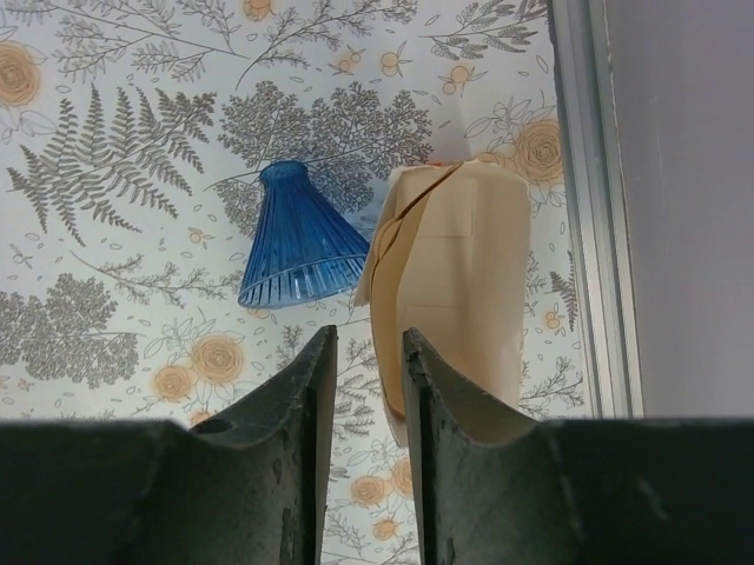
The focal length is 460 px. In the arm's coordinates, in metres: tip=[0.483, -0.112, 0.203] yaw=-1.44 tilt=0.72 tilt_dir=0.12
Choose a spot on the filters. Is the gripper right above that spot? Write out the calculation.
Filters: at (454, 271)
Spot straight below the gripper: (367, 303)
Error right in the picture ~ 0.038 m
Error up in the picture ~ 0.014 m
Picture right, in the arm's axes = (cos(yaw), sin(yaw)) = (cos(-1.44), sin(-1.44)) = (0.130, -0.991)
Picture up, in the arm's axes = (-sin(yaw), cos(yaw)) = (0.991, 0.130)
Move = error right * picture right + error up * picture up = 0.038 * (0.130, -0.991) + 0.014 * (0.991, 0.130) = (0.019, -0.036) m
New position = tip + move = (0.483, -0.112) + (0.019, -0.036) = (0.502, -0.148) m
Distance to move = sqrt(0.019**2 + (-0.036)**2) = 0.041 m
Lined up (within 0.02 m)? 0.041 >= 0.02, so no
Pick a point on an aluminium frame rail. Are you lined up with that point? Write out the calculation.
Aluminium frame rail: at (583, 200)
Spot straight below the gripper: (367, 303)
Error right in the picture ~ 0.162 m
Error up in the picture ~ 0.045 m
Picture right, in the arm's axes = (cos(yaw), sin(yaw)) = (cos(-1.44), sin(-1.44)) = (0.130, -0.991)
Picture up, in the arm's axes = (-sin(yaw), cos(yaw)) = (0.991, 0.130)
Move = error right * picture right + error up * picture up = 0.162 * (0.130, -0.991) + 0.045 * (0.991, 0.130) = (0.066, -0.155) m
New position = tip + move = (0.483, -0.112) + (0.066, -0.155) = (0.549, -0.267) m
Distance to move = sqrt(0.066**2 + (-0.155)**2) = 0.168 m
Lined up (within 0.02 m)? 0.168 >= 0.02, so no
